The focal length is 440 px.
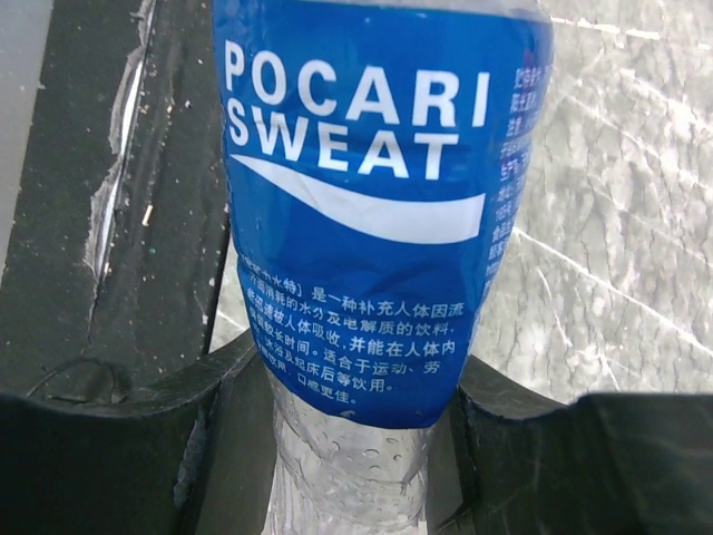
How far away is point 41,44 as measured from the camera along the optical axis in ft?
0.782

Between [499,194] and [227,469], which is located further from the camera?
[227,469]

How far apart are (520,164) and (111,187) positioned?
0.237 metres

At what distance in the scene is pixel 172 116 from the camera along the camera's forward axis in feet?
0.785

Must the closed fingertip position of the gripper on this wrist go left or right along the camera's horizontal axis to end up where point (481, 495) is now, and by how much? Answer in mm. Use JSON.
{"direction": "right", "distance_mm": 22}

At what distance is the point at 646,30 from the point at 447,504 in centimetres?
27.5

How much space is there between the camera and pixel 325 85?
0.050 m

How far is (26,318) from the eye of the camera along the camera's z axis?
23.5cm

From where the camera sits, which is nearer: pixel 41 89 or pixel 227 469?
pixel 227 469

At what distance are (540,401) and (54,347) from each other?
10.10 inches

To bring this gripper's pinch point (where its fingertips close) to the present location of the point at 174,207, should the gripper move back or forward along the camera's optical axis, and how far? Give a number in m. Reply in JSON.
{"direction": "forward", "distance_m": 0.090}

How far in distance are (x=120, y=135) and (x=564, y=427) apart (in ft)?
0.863

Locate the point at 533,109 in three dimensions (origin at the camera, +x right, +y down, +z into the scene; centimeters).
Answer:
(2.3, -2.2, 6.0)

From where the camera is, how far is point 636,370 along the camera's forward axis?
0.780 ft

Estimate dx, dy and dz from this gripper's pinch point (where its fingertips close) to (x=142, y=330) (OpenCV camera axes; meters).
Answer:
(-0.116, 0.017, 0.088)

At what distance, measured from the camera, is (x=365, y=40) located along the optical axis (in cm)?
4.7

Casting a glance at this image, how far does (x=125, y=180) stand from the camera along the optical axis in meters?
0.238

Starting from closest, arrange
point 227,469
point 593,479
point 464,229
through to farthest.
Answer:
point 593,479 < point 464,229 < point 227,469

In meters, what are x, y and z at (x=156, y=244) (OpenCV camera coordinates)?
(-0.114, -0.011, 0.238)

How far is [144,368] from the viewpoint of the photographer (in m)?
0.237

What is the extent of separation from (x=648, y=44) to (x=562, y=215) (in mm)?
108

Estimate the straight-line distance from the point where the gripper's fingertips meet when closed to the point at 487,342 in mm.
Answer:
117

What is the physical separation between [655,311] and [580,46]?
0.499 ft

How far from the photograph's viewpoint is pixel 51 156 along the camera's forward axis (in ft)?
0.776

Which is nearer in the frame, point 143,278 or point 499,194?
point 499,194

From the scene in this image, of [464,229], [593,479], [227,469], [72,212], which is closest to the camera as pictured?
[593,479]

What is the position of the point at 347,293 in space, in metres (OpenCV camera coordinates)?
(-0.003, 0.004, 0.063)
